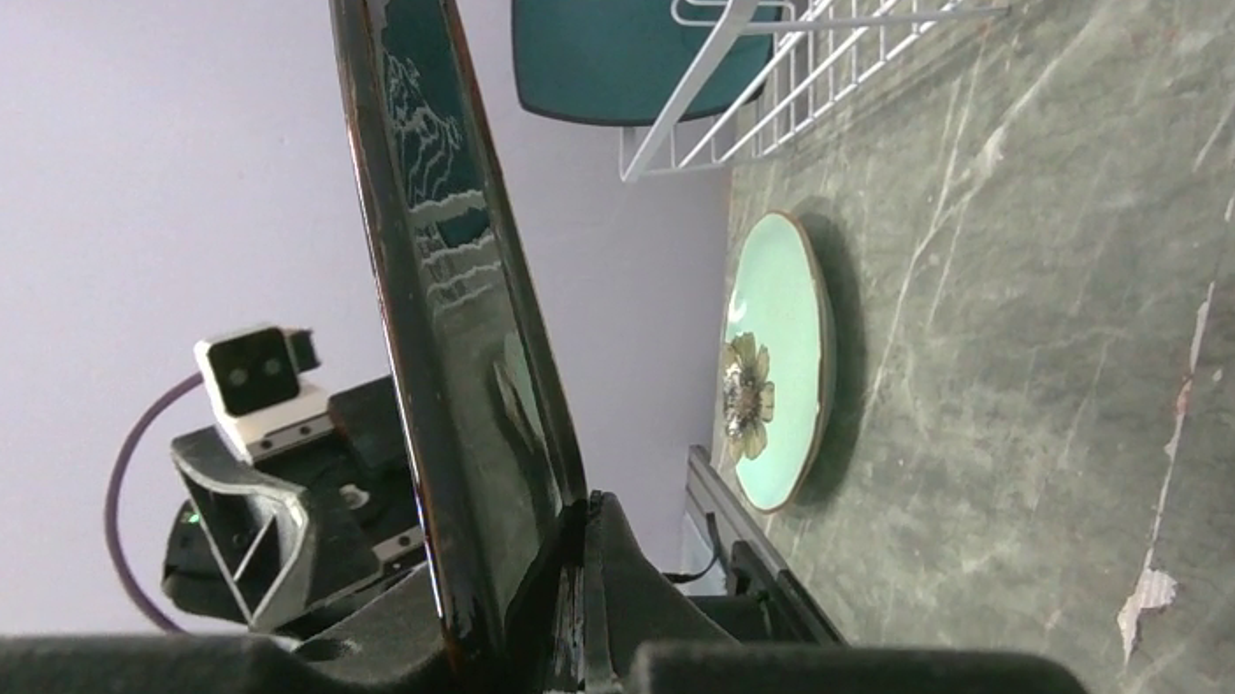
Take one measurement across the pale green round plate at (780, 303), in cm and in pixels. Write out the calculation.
Actual size: about 18.8 cm
Edges: (767, 215), (793, 497)
Size in the image = sqrt((793 - 767)^2 + (497 - 215)^2) = 283 px
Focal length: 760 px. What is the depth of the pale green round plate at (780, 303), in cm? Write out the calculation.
Depth = focal length * actual size / size in the image = 760 * 18.8 / 283 = 50.5 cm
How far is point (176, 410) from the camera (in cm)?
75.4
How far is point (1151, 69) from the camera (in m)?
0.23
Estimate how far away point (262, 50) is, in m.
0.69
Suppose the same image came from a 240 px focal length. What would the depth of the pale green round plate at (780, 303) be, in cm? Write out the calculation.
Depth = focal length * actual size / size in the image = 240 * 18.8 / 283 = 15.9 cm
